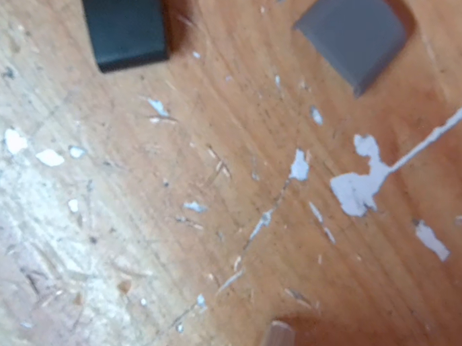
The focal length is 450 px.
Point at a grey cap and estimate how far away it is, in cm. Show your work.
Position in the image: (354, 29)
Opposite edges: (326, 59), (385, 0)
Span in pixels = √((385 - 326)² + (59 - 0)²) = 83 px
Actual span ≈ 1.5 cm
Depth = focal length × actual span / span in pixels = 450 × 1.5 / 83 = 8.1 cm
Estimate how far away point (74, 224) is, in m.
0.103
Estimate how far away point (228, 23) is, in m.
0.095
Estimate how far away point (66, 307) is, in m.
0.107
